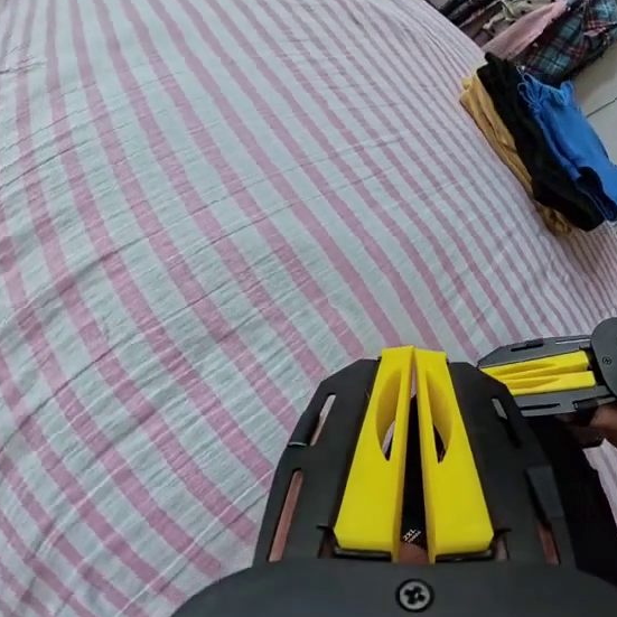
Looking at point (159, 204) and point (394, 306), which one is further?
point (394, 306)

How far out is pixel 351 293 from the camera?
10.88 inches

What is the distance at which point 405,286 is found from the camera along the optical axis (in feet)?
0.98

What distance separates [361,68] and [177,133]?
0.28 meters

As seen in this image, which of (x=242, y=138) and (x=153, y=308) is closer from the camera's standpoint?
(x=153, y=308)

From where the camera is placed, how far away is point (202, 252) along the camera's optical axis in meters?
0.25

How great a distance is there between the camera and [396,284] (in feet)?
0.97

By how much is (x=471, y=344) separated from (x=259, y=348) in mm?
221

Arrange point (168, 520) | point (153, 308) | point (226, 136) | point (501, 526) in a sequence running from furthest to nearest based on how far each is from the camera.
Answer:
point (226, 136) → point (153, 308) → point (168, 520) → point (501, 526)

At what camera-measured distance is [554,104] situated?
354 mm

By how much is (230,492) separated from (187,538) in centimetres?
4.8

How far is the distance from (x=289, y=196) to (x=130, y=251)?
0.14m

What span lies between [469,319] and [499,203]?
0.738ft

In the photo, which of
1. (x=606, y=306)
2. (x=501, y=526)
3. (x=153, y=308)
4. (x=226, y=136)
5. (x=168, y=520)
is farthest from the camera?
(x=606, y=306)

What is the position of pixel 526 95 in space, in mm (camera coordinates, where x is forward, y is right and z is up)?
(336, 291, 337)

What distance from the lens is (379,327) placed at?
275 mm

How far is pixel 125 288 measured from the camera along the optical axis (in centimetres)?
22.2

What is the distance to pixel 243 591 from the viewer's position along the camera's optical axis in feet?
0.15

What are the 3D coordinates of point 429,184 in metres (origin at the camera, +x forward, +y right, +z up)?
(0.358, 0.141, 0.159)

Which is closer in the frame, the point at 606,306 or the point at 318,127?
the point at 318,127

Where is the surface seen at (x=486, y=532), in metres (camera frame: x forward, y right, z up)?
(0.048, 0.035, -0.048)

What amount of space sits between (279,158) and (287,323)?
16.4cm

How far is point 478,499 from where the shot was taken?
0.182 ft
